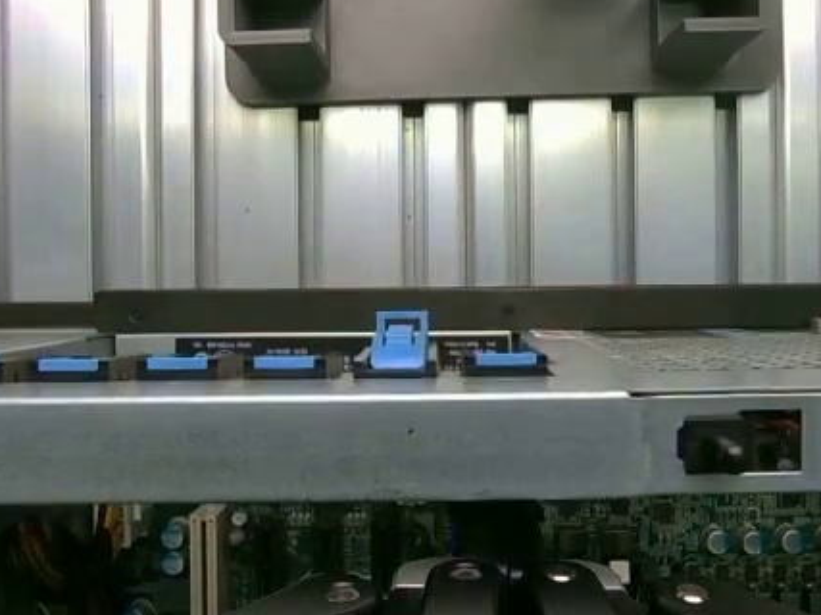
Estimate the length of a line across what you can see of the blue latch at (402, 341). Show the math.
Actual size: about 1.1 cm
Edge pixels: (373, 341), (427, 341)
Size in the image = 427 - 373 = 54 px
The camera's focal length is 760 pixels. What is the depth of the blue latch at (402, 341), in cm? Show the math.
Distance = focal length * actual size / size in the image = 760 * 1.1 / 54 = 15.5 cm
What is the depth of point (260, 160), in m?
0.290
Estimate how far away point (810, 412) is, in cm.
11.9
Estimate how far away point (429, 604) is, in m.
0.100
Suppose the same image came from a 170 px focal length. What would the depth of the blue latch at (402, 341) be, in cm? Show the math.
Distance = focal length * actual size / size in the image = 170 * 1.1 / 54 = 3.5 cm
